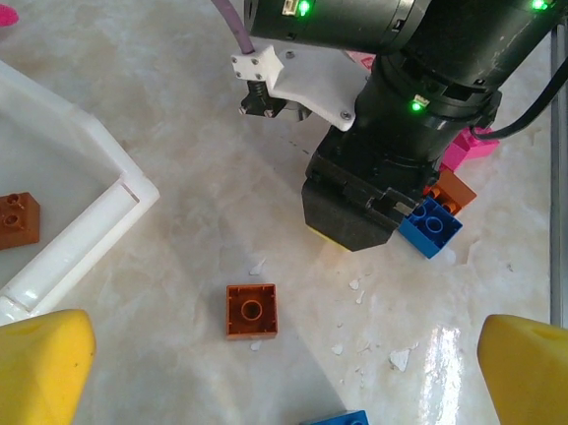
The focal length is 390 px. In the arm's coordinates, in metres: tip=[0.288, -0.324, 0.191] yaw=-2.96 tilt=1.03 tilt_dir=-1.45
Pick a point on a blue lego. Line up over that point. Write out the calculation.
Blue lego: pixel (430, 227)
Going straight down, the gripper lands at: (254, 397)
Offset right in the picture ≈ 0.129 m
Offset up in the picture ≈ 0.118 m
Picture right, in the arm's axes = (cos(yaw), sin(yaw)) = (cos(-2.96), sin(-2.96)) = (-0.984, -0.181)
Picture up, in the arm's axes = (-sin(yaw), cos(yaw)) = (0.181, -0.984)
Move = offset right * picture right + offset up * picture up = 0.129 * (-0.984, -0.181) + 0.118 * (0.181, -0.984) = (-0.106, -0.139) m
New position = tip + move = (0.288, -0.324) + (-0.106, -0.139) = (0.182, -0.463) m
Length of the move = sqrt((-0.106)^2 + (-0.139)^2) = 0.175 m
Already lined up (within 0.02 m)? 0.175 >= 0.02, so no
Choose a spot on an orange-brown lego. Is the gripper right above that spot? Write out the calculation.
Orange-brown lego: pixel (8, 218)
Going straight down, the gripper lands at: (254, 397)
Offset right in the picture ≈ -0.171 m
Offset up in the picture ≈ 0.100 m
Picture right, in the arm's axes = (cos(yaw), sin(yaw)) = (cos(-2.96), sin(-2.96)) = (-0.984, -0.181)
Picture up, in the arm's axes = (-sin(yaw), cos(yaw)) = (0.181, -0.984)
Move = offset right * picture right + offset up * picture up = -0.171 * (-0.984, -0.181) + 0.100 * (0.181, -0.984) = (0.186, -0.067) m
New position = tip + move = (0.288, -0.324) + (0.186, -0.067) = (0.474, -0.391) m
Length of the move = sqrt(0.186^2 + (-0.067)^2) = 0.198 m
Lined up (within 0.02 m)? 0.198 >= 0.02, so no
